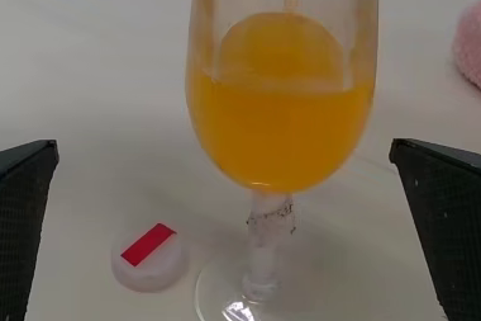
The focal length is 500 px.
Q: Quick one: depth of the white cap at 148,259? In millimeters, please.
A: 252 millimeters
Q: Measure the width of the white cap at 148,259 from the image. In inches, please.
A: 1.5 inches
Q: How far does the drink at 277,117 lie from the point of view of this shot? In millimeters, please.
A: 163 millimeters
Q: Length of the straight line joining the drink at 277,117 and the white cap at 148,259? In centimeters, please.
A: 12.5 centimeters
